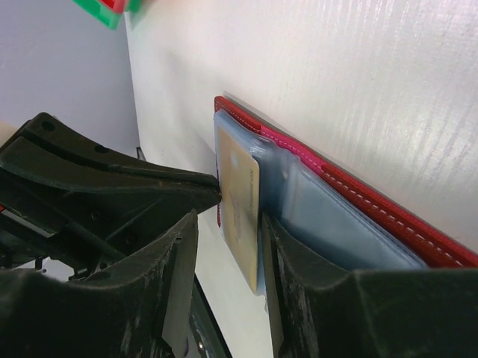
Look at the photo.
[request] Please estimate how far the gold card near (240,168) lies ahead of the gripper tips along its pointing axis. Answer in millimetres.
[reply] About 20 mm.
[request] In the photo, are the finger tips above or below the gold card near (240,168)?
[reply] Below.
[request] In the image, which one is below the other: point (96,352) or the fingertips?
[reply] Point (96,352).
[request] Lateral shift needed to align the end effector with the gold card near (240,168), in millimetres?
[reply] Right 6 mm.
